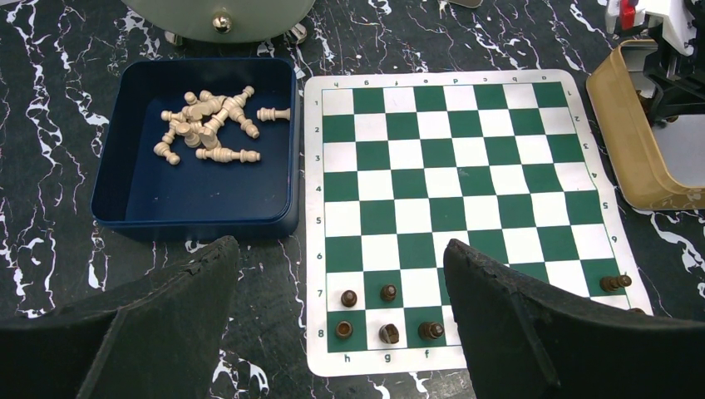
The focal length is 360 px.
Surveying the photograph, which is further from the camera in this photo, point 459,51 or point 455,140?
point 459,51

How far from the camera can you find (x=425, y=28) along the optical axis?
18.56 inches

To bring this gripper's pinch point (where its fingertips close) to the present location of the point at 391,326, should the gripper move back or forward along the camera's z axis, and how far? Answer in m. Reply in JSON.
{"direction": "forward", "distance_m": 0.171}

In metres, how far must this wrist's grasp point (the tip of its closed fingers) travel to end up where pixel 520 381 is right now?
0.08

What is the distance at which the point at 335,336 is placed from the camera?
33.6 centimetres

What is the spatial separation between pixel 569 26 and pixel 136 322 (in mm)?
588

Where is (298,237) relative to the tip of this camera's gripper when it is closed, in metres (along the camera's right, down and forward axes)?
(-0.046, 0.017, 0.221)

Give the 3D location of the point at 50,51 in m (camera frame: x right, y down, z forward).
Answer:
(-0.379, -0.195, 0.454)

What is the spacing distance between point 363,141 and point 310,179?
7.6 cm

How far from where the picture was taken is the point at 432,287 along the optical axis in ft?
1.16

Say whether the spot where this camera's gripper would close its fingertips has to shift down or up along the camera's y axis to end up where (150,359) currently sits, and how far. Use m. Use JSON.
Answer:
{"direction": "down", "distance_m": 0.018}

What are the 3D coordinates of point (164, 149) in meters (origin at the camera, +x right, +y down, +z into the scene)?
(-0.198, -0.059, 0.390)

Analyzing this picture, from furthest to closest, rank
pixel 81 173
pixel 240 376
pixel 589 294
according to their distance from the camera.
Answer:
1. pixel 81 173
2. pixel 589 294
3. pixel 240 376

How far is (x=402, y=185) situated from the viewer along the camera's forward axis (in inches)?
15.34

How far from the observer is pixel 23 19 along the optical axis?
0.47m

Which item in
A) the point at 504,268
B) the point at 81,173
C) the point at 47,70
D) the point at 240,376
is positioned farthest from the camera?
the point at 47,70

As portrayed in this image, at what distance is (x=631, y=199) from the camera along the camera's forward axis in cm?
37.8

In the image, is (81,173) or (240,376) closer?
(240,376)

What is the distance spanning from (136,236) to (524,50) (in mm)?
503

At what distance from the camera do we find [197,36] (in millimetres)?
421

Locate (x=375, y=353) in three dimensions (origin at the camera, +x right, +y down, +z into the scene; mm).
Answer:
(27, 139, 331)

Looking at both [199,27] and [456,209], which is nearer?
[456,209]

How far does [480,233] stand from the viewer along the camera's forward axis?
0.37m

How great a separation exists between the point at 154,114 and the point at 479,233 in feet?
1.27

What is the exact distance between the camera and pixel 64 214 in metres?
0.38

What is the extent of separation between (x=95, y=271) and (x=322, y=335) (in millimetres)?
237

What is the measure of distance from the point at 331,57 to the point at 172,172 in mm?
236
